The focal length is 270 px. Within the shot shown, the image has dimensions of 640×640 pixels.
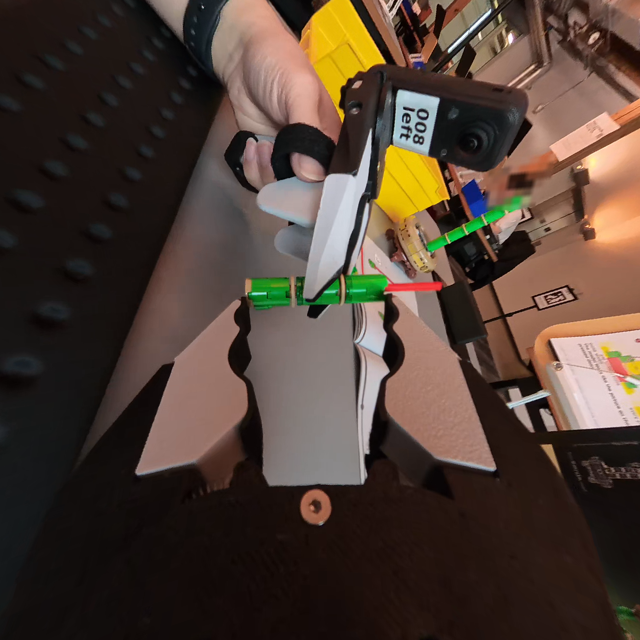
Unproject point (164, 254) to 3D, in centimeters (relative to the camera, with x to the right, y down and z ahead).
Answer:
(-9.5, -4.0, 16.4)

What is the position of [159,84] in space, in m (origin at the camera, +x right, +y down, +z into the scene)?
(-0.108, -0.159, 0.181)

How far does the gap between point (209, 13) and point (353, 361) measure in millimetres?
279

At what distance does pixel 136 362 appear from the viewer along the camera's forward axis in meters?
0.134

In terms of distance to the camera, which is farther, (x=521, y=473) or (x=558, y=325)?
(x=558, y=325)

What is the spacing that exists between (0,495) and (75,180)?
0.126m

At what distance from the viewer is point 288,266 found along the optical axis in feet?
0.810

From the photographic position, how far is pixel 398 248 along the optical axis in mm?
437

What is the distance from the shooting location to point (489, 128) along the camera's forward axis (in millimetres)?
166

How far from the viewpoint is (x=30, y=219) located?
10.6cm

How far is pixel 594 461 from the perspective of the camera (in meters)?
0.206

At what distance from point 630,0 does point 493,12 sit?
2.523 metres

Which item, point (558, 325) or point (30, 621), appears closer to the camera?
point (30, 621)

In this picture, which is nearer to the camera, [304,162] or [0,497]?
[0,497]

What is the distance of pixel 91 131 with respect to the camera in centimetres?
13.7

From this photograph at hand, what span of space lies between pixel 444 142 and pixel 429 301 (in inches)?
14.50

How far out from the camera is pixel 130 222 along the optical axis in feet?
0.445
